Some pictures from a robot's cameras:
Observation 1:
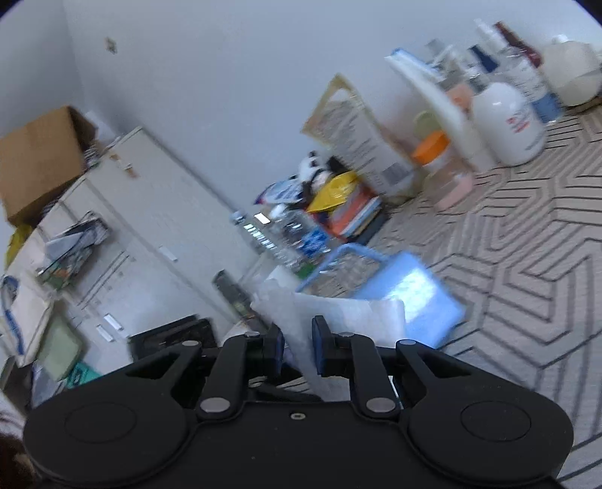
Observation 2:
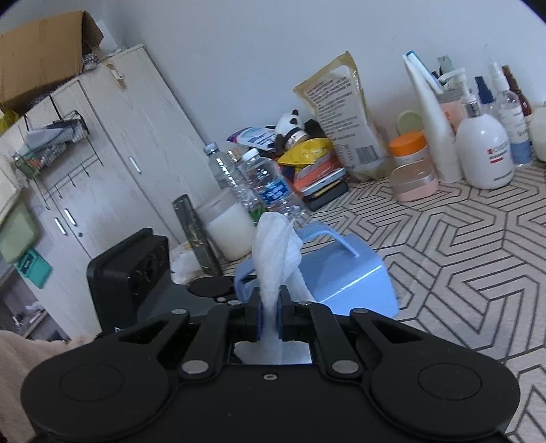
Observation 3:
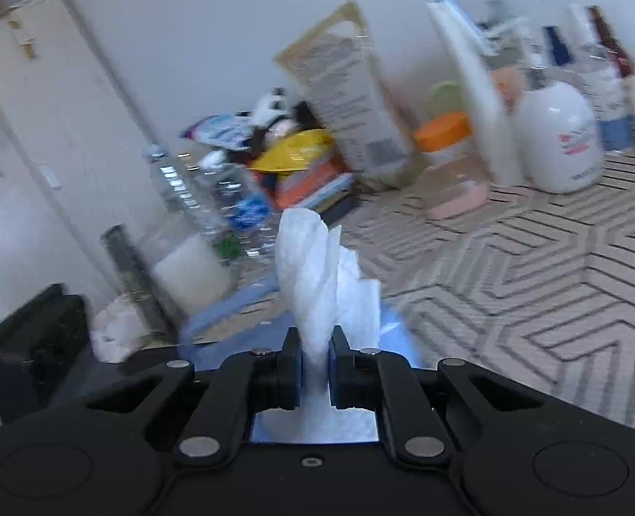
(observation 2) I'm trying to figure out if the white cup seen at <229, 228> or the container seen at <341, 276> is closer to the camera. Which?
Between the container seen at <341, 276> and the white cup seen at <229, 228>, the nearer to the camera turns out to be the container.
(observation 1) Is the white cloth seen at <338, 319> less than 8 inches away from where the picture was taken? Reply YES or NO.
YES
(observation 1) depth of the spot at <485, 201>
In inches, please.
The spot at <485, 201> is at a depth of 9.4 inches.
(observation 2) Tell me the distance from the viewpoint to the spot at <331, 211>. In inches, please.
Measured from the camera, the spot at <331, 211> is 16.5 inches away.
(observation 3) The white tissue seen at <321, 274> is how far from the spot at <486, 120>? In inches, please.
The segment joining the spot at <486, 120> and the white tissue seen at <321, 274> has a length of 9.5 inches.
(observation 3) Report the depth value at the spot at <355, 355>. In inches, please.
From where the picture was taken, the spot at <355, 355> is about 4.2 inches away.
